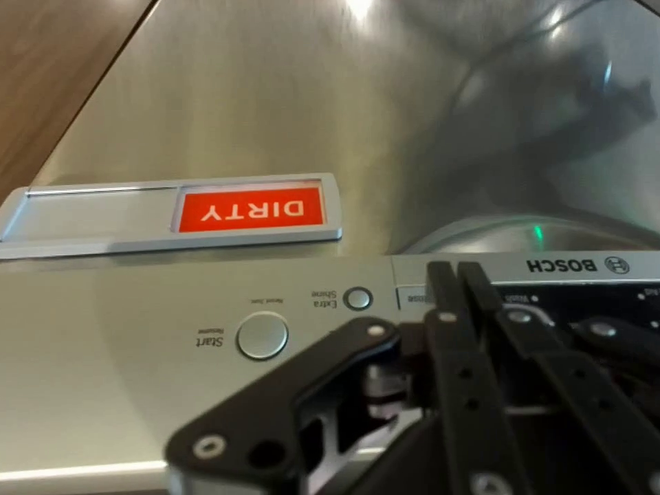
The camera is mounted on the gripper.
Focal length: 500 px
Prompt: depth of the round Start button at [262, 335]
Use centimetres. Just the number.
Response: 20.9

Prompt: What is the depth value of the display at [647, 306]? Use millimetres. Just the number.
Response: 222

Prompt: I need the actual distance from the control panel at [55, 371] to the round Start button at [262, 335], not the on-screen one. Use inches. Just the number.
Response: 3.2

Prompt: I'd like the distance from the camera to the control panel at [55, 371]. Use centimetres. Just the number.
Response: 20.4

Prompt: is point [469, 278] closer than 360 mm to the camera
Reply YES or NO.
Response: YES

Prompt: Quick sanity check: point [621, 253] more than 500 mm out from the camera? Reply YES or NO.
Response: NO

